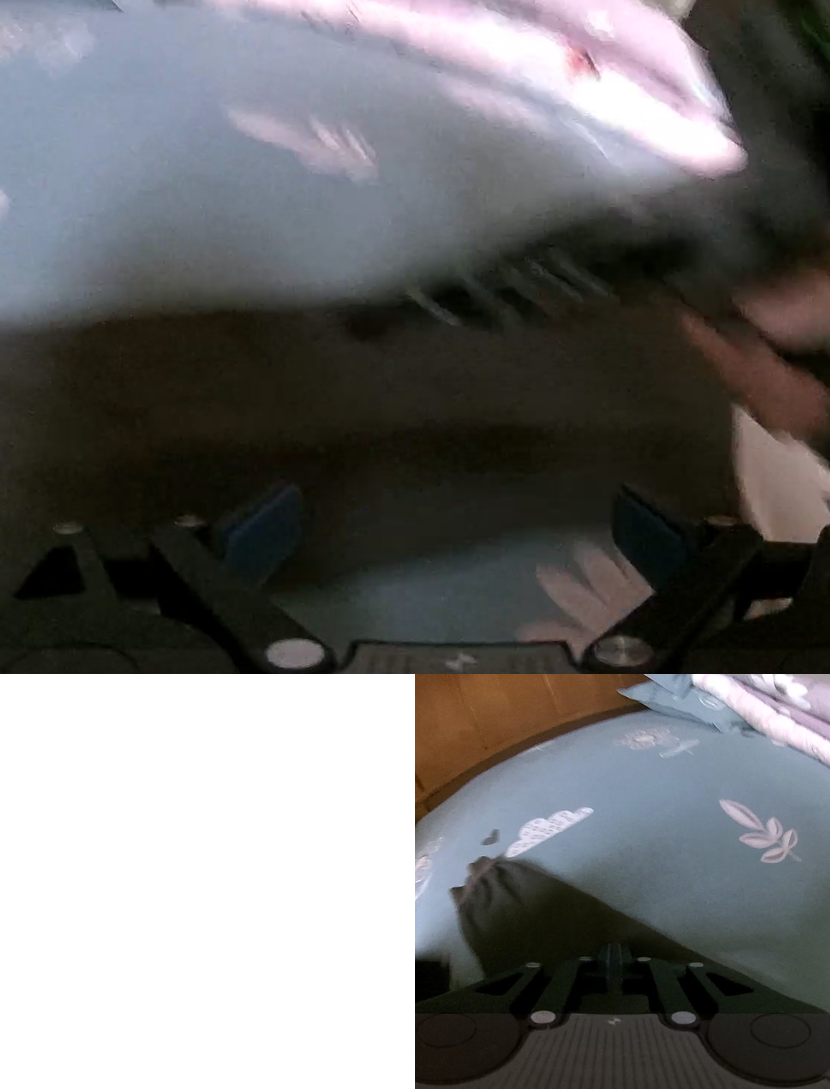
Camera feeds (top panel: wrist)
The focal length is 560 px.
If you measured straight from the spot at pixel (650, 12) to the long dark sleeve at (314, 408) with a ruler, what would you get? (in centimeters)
75 cm.
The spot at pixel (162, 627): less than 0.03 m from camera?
Nope.
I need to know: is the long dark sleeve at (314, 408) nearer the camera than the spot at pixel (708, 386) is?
Yep.
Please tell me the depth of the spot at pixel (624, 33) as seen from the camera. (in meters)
0.65 m.
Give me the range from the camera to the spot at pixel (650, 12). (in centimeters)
64 cm.
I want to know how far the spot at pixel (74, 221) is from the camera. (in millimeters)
241 mm.
